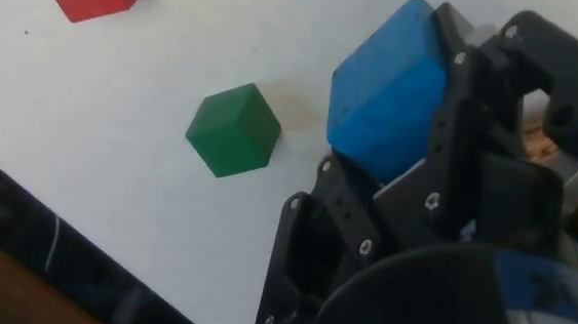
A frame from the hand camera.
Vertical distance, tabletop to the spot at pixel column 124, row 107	0.0cm.
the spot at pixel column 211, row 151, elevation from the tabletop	5.1cm.
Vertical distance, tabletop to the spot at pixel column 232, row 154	5.1cm.
